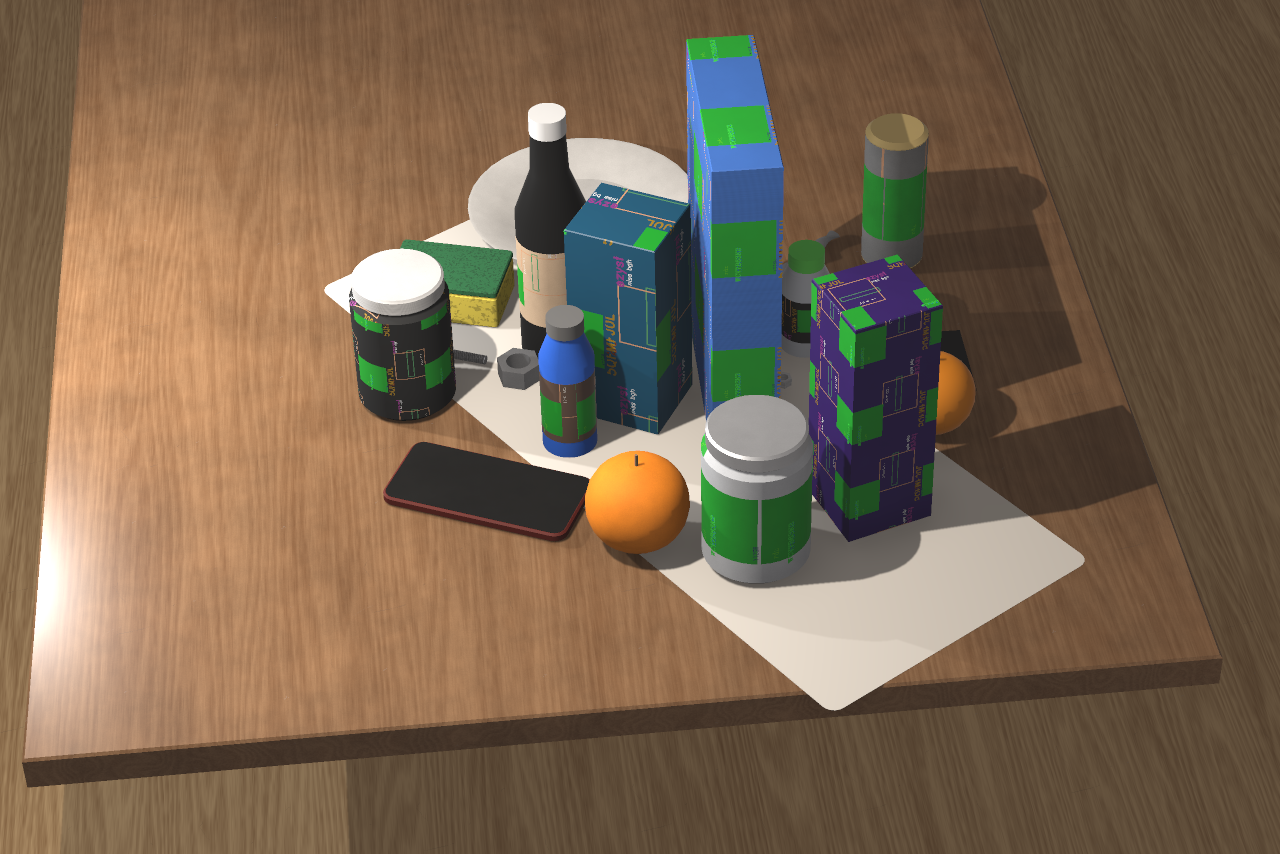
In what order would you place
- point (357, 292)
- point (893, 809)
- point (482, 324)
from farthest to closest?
point (893, 809) > point (482, 324) > point (357, 292)

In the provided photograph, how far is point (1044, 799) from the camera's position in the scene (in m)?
3.141

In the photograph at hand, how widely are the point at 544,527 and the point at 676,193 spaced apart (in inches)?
17.78

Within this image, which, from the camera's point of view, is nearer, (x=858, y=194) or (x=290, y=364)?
(x=290, y=364)

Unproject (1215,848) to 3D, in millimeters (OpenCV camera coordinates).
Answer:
(596, 437, 3083)

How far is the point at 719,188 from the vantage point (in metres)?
2.207

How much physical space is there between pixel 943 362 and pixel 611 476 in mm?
299

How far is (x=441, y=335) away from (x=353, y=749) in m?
0.382

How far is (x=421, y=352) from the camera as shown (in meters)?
2.374

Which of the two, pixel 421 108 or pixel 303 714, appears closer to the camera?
pixel 303 714

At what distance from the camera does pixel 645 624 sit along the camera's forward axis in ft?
7.316

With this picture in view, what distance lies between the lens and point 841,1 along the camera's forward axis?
2.911 m

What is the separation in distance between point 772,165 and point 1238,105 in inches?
82.78

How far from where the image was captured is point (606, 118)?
2759 mm

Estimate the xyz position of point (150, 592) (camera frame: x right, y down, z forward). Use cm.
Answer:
(-37.3, 12.6, 226.8)

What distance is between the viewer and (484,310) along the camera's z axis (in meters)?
2.504

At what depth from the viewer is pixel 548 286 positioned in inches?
95.31
